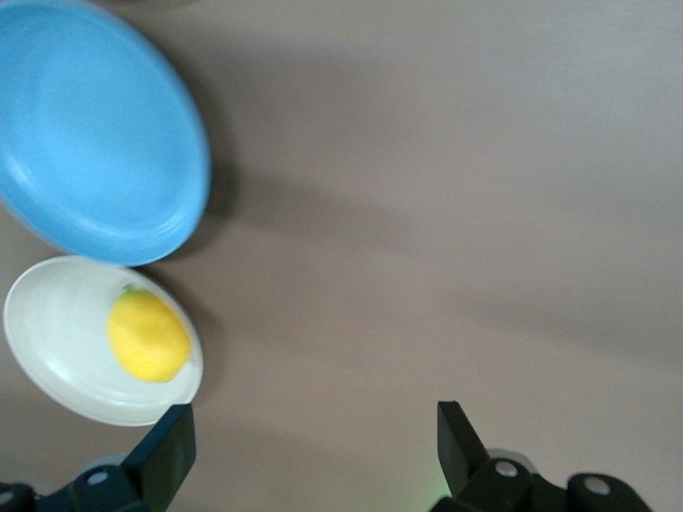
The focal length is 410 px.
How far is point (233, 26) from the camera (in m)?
0.271
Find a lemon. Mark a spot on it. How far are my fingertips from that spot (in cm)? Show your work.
Where the fingertips would meet: pixel (316, 408), depth: about 16.4 cm
Lemon: pixel (147, 336), depth: about 36.2 cm
Ahead = object depth - fingertip depth = 36.2 - 16.4 = 19.8 cm
Right of the fingertips: about -16.2 cm
Down from the fingertips: about 1.0 cm
Total distance = sqrt(ahead^2 + right^2 + down^2) = sqrt(19.8^2 + (-16.2)^2 + 1.0^2) = 25.6 cm
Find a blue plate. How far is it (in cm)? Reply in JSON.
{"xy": [105, 149], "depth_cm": 32.6}
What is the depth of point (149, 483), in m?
0.115
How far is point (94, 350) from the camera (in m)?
0.443
